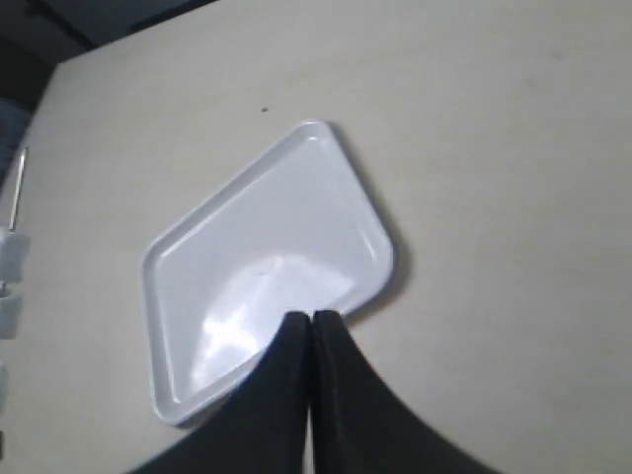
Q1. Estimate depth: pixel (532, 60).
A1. 36.4 cm

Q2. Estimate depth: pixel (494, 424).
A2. 28.2 cm

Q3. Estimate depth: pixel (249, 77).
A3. 58.4 cm

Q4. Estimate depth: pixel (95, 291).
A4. 60.4 cm

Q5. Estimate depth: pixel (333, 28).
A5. 52.5 cm

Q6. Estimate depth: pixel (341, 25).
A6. 51.9 cm

